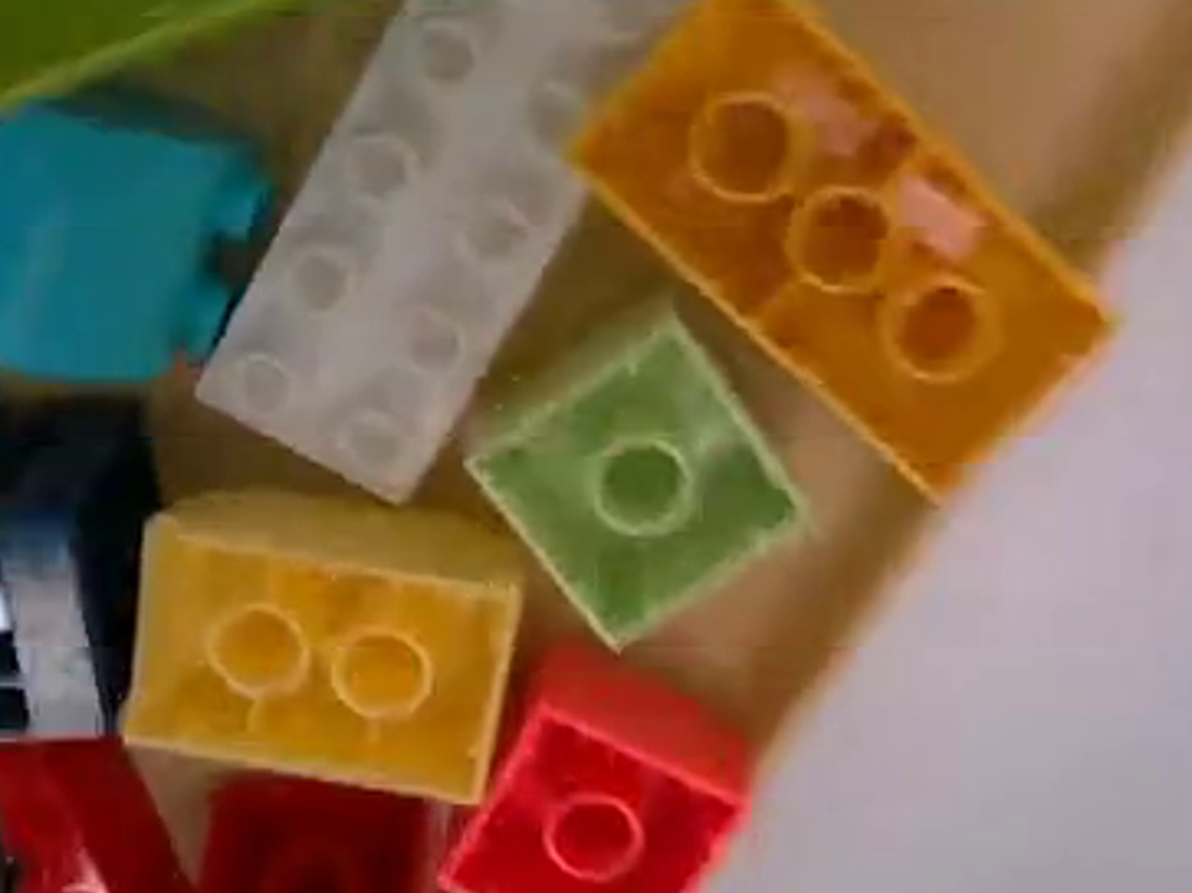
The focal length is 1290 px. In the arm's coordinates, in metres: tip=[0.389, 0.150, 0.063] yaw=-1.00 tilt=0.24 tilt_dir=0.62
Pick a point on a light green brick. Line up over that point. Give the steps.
Light green brick: at (638, 477)
Where the gripper would land: (634, 499)
Gap right in the picture: about 0.001 m
Gap up in the picture: about 0.003 m
Picture right, in the arm's axes = (cos(yaw), sin(yaw)) = (cos(-1.00), sin(-1.00)) = (0.540, -0.841)
Picture up, in the arm's axes = (-sin(yaw), cos(yaw)) = (0.841, 0.540)
Move = gap right * picture right + gap up * picture up = 0.001 * (0.540, -0.841) + 0.003 * (0.841, 0.540) = (0.003, 0.001) m
Target = tip + move = (0.389, 0.150) + (0.003, 0.001) = (0.392, 0.151) m
Length of the move = sqrt(0.003^2 + 0.001^2) = 0.003 m
Already lined up (within 0.02 m)? 0.003 < 0.02, so yes
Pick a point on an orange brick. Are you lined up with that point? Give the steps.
Orange brick: at (845, 234)
Where the gripper would land: (634, 499)
Gap right in the picture: about 0.026 m
Gap up in the picture: about 0.033 m
Picture right, in the arm's axes = (cos(yaw), sin(yaw)) = (cos(-1.00), sin(-1.00)) = (0.540, -0.841)
Picture up, in the arm's axes = (-sin(yaw), cos(yaw)) = (0.841, 0.540)
Move = gap right * picture right + gap up * picture up = 0.026 * (0.540, -0.841) + 0.033 * (0.841, 0.540) = (0.042, -0.004) m
Target = tip + move = (0.389, 0.150) + (0.042, -0.004) = (0.431, 0.146) m
Length of the move = sqrt(0.042^2 + (-0.004)^2) = 0.042 m
Lined up (within 0.02 m)? 0.042 >= 0.02, so no
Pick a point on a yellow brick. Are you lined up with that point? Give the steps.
Yellow brick: at (326, 645)
Where the gripper would land: (634, 499)
Gap right in the picture: about -0.040 m
Gap up in the picture: about -0.020 m
Picture right, in the arm's axes = (cos(yaw), sin(yaw)) = (cos(-1.00), sin(-1.00)) = (0.540, -0.841)
Picture up, in the arm's axes = (-sin(yaw), cos(yaw)) = (0.841, 0.540)
Move = gap right * picture right + gap up * picture up = -0.040 * (0.540, -0.841) + (-0.020) * (0.841, 0.540) = (-0.038, 0.023) m
Target = tip + move = (0.389, 0.150) + (-0.038, 0.023) = (0.351, 0.173) m
Length of the move = sqrt((-0.038)^2 + 0.023^2) = 0.044 m
Lined up (within 0.02 m)? 0.044 >= 0.02, so no
